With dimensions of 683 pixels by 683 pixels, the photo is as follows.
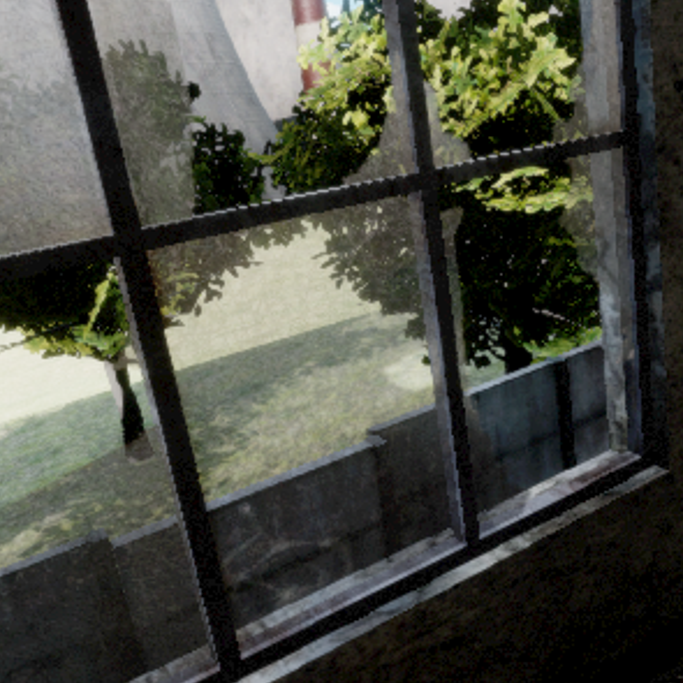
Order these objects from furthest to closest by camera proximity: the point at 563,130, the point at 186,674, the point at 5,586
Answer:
the point at 563,130, the point at 5,586, the point at 186,674

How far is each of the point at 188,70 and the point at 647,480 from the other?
69.0 meters

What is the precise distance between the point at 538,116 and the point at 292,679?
357 inches

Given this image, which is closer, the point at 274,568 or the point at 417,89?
the point at 417,89

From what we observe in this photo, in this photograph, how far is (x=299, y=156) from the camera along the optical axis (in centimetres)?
1213

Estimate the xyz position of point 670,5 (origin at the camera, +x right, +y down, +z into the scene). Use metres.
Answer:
(1.13, -1.16, 2.56)

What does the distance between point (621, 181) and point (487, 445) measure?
21.3ft

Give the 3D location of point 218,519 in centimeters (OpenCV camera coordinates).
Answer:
(-116, 170, 702)

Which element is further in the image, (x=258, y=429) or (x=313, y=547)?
(x=258, y=429)

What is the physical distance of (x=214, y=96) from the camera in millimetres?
67308

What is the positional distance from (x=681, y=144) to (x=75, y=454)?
19069 millimetres

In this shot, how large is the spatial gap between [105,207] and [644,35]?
193 centimetres

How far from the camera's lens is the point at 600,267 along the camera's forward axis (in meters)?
3.00

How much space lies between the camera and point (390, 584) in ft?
7.95

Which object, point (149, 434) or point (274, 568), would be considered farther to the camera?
point (149, 434)

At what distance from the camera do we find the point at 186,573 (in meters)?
6.97

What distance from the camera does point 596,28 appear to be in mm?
2718

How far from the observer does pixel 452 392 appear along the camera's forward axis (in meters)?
2.43

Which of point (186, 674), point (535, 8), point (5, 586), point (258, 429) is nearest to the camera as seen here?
point (186, 674)

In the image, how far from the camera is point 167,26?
65.2 m

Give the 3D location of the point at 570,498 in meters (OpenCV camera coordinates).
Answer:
(0.87, 0.60, 2.80)

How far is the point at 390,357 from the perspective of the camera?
23.3m

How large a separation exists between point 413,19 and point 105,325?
51.4 feet
